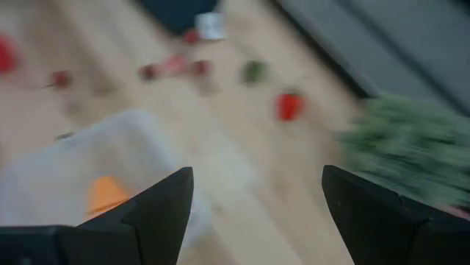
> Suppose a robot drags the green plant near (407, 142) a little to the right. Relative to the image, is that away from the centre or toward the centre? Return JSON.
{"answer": "away from the centre"}
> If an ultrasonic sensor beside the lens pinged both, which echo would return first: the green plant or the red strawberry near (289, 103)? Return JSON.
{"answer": "the green plant"}
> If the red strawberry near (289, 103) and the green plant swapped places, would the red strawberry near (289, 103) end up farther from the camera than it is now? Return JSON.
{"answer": "no"}
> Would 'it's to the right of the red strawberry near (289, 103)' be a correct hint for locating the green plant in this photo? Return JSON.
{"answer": "yes"}
